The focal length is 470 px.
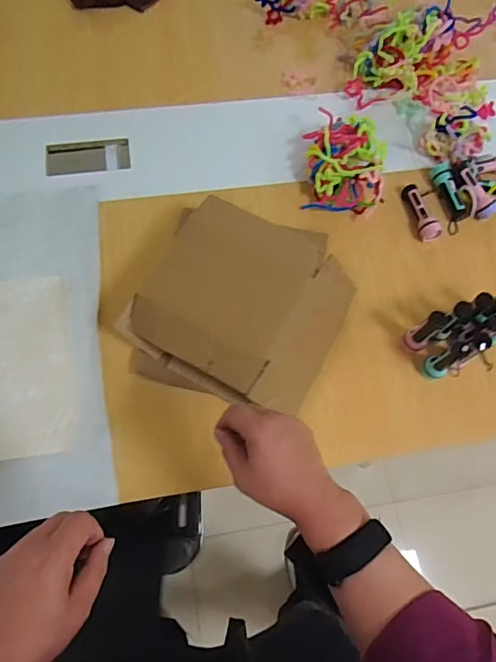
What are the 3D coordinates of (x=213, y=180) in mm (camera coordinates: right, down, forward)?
(-65, -278, 876)

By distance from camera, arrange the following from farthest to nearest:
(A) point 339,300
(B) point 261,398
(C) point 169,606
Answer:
(C) point 169,606
(A) point 339,300
(B) point 261,398

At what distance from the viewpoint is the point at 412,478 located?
4.614ft

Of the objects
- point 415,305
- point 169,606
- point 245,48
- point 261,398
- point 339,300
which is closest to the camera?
point 261,398

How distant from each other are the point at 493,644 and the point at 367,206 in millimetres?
655

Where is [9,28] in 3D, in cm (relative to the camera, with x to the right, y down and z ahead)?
(-48.5, -61.6, 96.5)

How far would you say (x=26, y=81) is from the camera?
946mm

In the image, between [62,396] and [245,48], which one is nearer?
[62,396]

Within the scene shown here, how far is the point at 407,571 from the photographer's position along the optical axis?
15.47 inches

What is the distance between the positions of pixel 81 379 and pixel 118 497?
0.180 meters

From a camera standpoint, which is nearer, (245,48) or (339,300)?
(339,300)

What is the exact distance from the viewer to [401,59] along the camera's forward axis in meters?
0.877

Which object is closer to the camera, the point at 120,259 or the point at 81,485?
the point at 81,485

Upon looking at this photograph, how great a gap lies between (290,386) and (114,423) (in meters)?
0.262

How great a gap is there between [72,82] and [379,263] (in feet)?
2.355

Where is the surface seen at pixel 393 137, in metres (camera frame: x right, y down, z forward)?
(0.281, -0.376, 0.920)

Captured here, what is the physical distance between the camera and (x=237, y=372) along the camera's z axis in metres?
0.638

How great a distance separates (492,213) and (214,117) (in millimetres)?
529

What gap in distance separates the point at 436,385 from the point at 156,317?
43.7 cm

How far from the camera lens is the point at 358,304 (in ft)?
2.533

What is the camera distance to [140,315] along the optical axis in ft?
2.170

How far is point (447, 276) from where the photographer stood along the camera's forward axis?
2.645 ft

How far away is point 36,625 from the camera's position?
0.344 m
